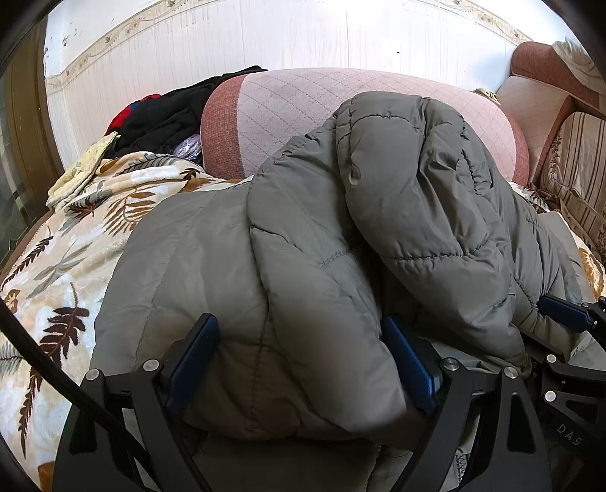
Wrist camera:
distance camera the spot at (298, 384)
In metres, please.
Roughly 0.08 m.
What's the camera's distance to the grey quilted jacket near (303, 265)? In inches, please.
Looks like 4 in.
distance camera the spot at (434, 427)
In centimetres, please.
Roughly 4 cm from the viewpoint.
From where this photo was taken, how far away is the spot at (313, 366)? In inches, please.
Approximately 3 in.
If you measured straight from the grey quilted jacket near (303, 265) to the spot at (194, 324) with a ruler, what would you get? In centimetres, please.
It comes to 5 cm.
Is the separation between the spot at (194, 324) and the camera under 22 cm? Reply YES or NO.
YES
